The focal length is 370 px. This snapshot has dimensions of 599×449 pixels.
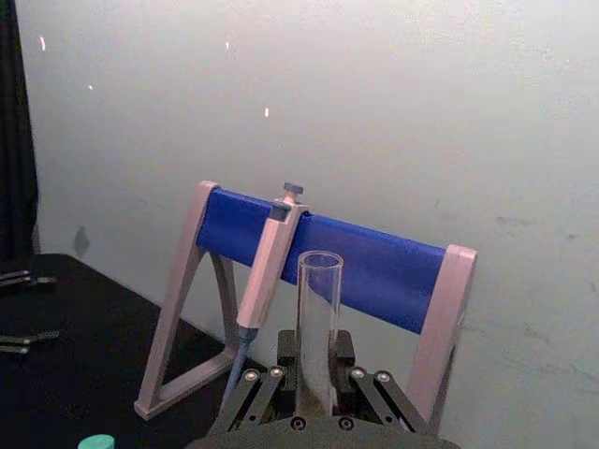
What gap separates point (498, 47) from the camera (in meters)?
0.330

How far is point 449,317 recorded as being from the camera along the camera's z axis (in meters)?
0.265

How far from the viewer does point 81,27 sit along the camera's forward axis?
684mm

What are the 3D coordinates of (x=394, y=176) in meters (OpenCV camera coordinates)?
(0.106, -0.053, 0.401)

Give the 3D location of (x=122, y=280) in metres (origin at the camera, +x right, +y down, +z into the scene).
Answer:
(-0.350, 0.111, 0.732)

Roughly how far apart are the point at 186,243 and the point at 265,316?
135 mm

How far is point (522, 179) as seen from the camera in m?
0.336

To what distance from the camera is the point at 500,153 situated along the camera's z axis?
1.123 ft

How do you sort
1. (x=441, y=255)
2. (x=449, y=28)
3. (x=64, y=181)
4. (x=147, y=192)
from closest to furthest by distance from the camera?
(x=441, y=255)
(x=449, y=28)
(x=147, y=192)
(x=64, y=181)

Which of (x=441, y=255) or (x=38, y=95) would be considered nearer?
(x=441, y=255)

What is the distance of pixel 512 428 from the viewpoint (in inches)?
14.59

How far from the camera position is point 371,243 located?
30.8 centimetres

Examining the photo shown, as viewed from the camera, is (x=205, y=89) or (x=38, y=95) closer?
(x=205, y=89)

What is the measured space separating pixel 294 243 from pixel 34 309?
51.7 centimetres

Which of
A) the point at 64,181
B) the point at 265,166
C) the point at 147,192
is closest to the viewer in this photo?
the point at 265,166

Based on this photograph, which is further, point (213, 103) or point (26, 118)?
point (26, 118)

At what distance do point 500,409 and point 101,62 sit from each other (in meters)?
0.801

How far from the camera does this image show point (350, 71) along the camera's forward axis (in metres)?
0.410

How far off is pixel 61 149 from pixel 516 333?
2.898 feet

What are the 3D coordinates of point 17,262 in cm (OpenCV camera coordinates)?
(-58.7, 7.9, 76.6)

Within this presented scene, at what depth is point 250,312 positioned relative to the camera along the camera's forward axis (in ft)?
1.073

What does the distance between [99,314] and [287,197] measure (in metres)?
0.460

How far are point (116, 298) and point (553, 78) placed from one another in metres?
0.705
